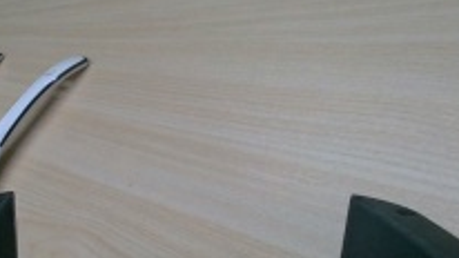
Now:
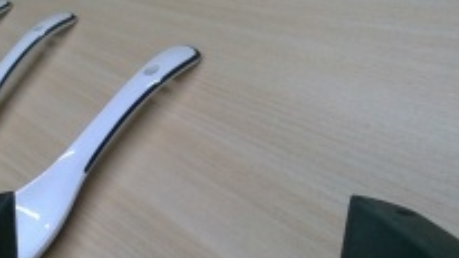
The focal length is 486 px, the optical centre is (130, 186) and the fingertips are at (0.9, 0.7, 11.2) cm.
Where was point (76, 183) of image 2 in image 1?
out of view
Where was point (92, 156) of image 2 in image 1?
[3, 138]
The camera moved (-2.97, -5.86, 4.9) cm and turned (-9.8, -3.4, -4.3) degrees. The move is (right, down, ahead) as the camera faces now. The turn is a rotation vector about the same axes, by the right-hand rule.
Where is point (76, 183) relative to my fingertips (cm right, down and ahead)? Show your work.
In image 1: out of view, so can't triangulate
Estimated depth ≈ 18.5 cm
Right of the camera = (x − centre x) × depth / focal length = (76 − 130) × 18.5 / 486 = -2.1 cm
Down from the camera = (y − centre y) × depth / focal length = (183 − 186) × 18.5 / 486 = -0.1 cm
From the fingertips = (right, down, depth) − fingertips = (-2.1, -0.1, 18.5) − (0.9, 0.7, 11.2) = (-3.0, -0.8, 7.3) cm
Would the fingertips close on that exact spot? no
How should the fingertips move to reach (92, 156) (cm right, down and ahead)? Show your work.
In image 1: (3, 138)
Lens distortion: small
With the camera's turn undone = (3, 138) rotated by (9.8, 3.4, 4.3) degrees = (37, 44)
Disparity in y = 44 − 156 = -112 px
Pixels from centre = 44 − 186 = -142 px
Depth = (focal length × move down − pixels from centre × move ahead) / disparity = (486 × (-5.86) − (-142) × 4.9) / (-112) = (-2847.96 − (-695.8)) / (-112) = -2152.16 / (-112) = 19.2 cm
Right of the camera = (x − centre x) × depth / focal length = (92 − 130) × 19.2 / 486 = -1.5 cm
Down from the camera = (y − centre y) × depth / focal length = (156 − 186) × 19.2 / 486 = -1.2 cm
From the fingertips = (right, down, depth) − fingertips = (-1.5, -1.2, 19.2) − (0.9, 0.7, 11.2) = (-2.4, -1.9, 8.0) cm
Would the fingertips close on that exact spot? no
